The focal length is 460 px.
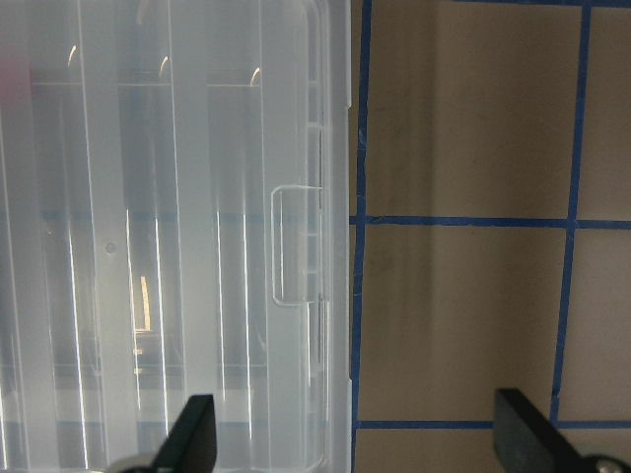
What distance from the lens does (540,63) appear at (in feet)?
1.614

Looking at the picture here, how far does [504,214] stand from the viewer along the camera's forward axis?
509 millimetres

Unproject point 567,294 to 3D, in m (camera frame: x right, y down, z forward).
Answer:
(0.284, 0.066, 0.522)

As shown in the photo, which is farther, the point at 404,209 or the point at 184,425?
the point at 404,209

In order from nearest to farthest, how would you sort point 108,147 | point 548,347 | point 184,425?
point 184,425 < point 108,147 < point 548,347

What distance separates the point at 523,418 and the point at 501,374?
0.449 metres

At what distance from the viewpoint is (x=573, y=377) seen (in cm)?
53.3

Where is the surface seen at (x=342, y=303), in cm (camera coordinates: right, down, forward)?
(1.9, 4.9, 34.0)

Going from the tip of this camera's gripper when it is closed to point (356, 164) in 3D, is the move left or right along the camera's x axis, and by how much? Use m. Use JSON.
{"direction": "right", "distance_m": 0.030}

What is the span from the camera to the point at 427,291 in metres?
0.516

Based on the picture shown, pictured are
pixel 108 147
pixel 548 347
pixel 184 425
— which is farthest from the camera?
pixel 548 347

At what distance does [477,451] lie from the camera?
53.9 cm

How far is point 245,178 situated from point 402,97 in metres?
0.190

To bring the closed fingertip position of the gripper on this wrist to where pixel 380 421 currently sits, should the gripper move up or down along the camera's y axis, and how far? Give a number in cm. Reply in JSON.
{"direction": "down", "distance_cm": 15.7}

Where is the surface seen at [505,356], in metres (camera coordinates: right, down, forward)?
(0.216, 0.138, 0.527)

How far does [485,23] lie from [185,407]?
49.7cm

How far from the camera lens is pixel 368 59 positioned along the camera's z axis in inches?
19.14

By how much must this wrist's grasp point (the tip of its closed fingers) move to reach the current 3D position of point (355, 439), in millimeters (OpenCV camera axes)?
(32, 178, 372)

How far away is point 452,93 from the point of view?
49.3cm

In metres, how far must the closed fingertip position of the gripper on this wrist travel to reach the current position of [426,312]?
0.377

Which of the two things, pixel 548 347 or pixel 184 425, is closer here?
pixel 184 425

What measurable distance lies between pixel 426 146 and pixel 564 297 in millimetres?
235

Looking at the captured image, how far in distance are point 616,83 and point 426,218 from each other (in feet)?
0.830

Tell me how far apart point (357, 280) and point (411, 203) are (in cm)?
10.4

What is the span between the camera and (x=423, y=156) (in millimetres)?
499

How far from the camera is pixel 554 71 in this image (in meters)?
0.493

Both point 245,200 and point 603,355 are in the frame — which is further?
point 603,355
